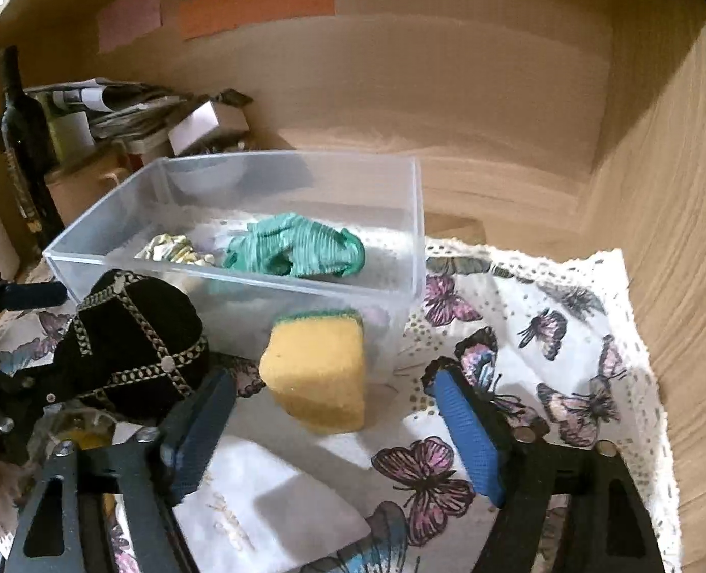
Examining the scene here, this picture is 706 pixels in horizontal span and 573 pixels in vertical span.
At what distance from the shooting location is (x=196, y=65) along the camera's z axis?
292 mm

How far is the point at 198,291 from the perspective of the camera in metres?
0.139

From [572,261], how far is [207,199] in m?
0.370

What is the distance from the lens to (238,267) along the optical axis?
21.0cm

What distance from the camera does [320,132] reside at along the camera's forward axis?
1.115 ft

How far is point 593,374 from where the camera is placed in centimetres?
16.0

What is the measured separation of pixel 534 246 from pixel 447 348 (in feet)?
0.551

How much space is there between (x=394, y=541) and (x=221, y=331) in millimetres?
141

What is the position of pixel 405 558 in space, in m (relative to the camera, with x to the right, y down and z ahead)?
(0.025, 0.117, 0.097)

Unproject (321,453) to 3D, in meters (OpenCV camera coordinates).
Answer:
(-0.015, 0.082, 0.139)

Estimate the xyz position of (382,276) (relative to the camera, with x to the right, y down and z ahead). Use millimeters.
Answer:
(22, -7, 235)

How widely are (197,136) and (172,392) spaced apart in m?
0.279

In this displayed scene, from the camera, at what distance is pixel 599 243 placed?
265 mm

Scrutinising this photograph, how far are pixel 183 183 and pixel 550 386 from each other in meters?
0.358

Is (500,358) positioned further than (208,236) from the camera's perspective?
No

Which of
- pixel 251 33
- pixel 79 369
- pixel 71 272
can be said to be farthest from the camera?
pixel 251 33

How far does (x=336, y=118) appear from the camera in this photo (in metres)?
0.325

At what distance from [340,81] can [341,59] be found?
2.6 centimetres

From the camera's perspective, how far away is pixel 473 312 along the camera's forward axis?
8.11 inches

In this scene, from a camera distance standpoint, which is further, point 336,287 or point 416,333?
point 416,333

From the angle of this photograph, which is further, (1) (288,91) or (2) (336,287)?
(1) (288,91)

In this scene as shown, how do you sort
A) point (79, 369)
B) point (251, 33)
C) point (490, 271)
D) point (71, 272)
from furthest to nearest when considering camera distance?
point (251, 33)
point (490, 271)
point (71, 272)
point (79, 369)

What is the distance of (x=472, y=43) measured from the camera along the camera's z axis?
235 mm
